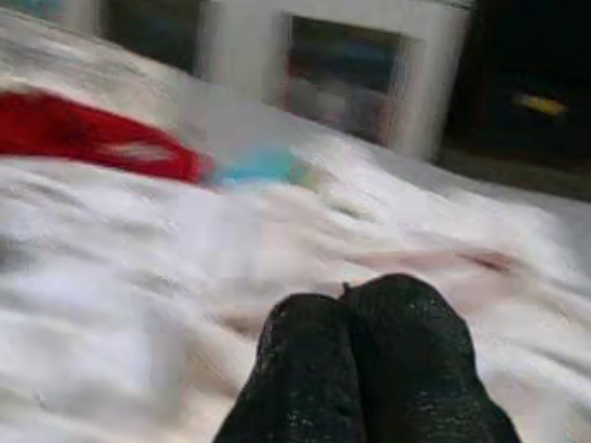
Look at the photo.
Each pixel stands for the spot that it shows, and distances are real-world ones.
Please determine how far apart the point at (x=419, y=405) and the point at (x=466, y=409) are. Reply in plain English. Between the point at (x=419, y=405) and the point at (x=466, y=409), the distance is 0.004 m.
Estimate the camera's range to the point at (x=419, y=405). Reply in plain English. The point at (x=419, y=405) has a depth from the camera of 0.067 m.
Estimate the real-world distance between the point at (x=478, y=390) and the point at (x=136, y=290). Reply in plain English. The point at (x=478, y=390) and the point at (x=136, y=290) sit about 0.291 m from each other.
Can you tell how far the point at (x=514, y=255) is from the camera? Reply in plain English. Measured from the camera, the point at (x=514, y=255) is 0.578 m away.
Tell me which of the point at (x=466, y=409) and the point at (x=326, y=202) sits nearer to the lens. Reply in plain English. Depth-wise, of the point at (x=466, y=409) and the point at (x=326, y=202), the nearer is the point at (x=466, y=409).
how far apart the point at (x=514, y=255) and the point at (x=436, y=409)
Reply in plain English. Taking depth into account, the point at (x=514, y=255) and the point at (x=436, y=409) are 0.539 m apart.
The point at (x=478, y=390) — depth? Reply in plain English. In this image, the depth of the point at (x=478, y=390) is roughly 0.074 m.
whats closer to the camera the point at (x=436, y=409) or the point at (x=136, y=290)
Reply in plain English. Comparing the point at (x=436, y=409) and the point at (x=136, y=290), the smaller distance from the camera belongs to the point at (x=436, y=409).
